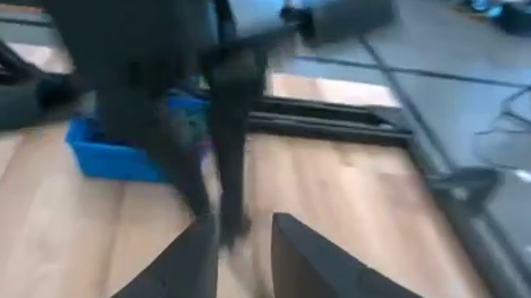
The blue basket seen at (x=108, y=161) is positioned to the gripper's left.
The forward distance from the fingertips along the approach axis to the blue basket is 34.4 cm.
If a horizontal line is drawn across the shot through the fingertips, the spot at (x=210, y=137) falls above it.
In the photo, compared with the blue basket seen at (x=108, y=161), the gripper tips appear lower.
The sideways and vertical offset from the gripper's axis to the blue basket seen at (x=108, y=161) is 11.9 cm to the left and 11.2 cm down.
